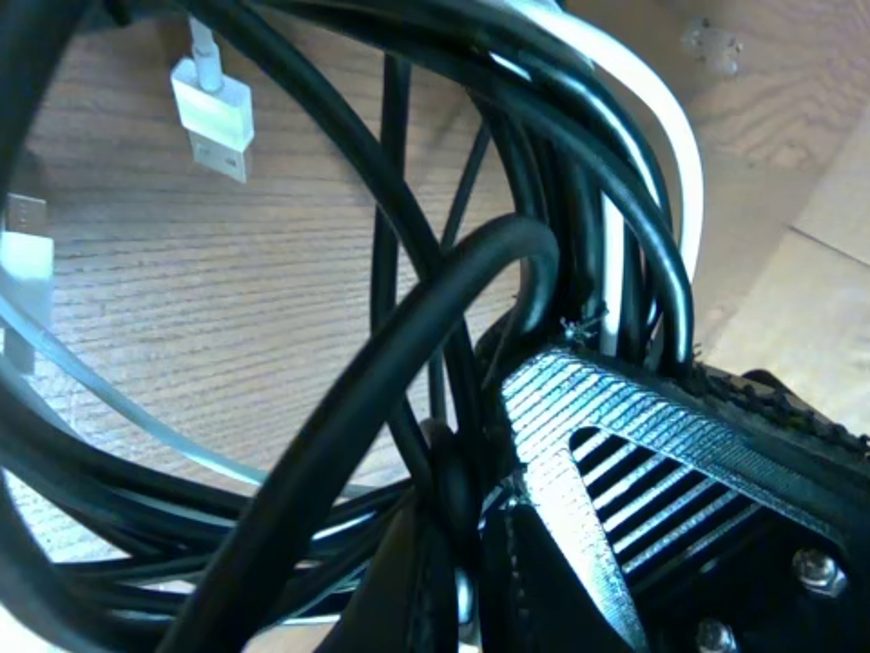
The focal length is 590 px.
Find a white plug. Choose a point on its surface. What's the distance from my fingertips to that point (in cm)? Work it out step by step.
Where the fingertips would meet: at (458, 536), depth: about 9.5 cm
White plug: at (212, 97), depth: about 12.2 cm
Ahead = object depth - fingertip depth = 12.2 - 9.5 = 2.7 cm
Right of the fingertips: about -5.2 cm
Down from the fingertips: about -8.2 cm
Distance = sqrt(ahead^2 + right^2 + down^2) = sqrt(2.7^2 + (-5.2)^2 + (-8.2)^2) = 10.1 cm
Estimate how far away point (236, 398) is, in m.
0.184
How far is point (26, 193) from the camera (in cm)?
11.1
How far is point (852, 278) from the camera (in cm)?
72.6
